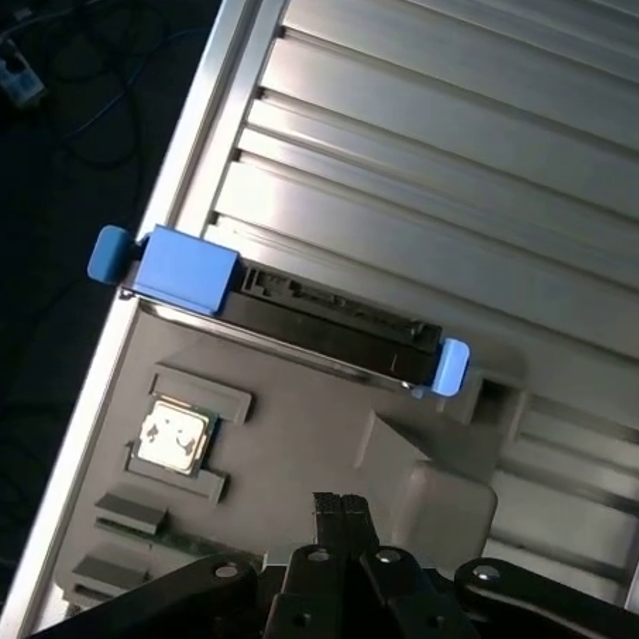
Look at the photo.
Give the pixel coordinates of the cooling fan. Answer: I can't find the cooling fan in this picture.
If I'm looking through this camera, how far away is the grey moulded holder located at (272, 428)? Answer: Somewhere near 0.313 m.
Where in the image do you see a small chip, and how far from the camera (in m)? Answer: (174, 435), 0.300 m
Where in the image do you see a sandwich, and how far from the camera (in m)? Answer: I can't tell, because I don't see any sandwich.
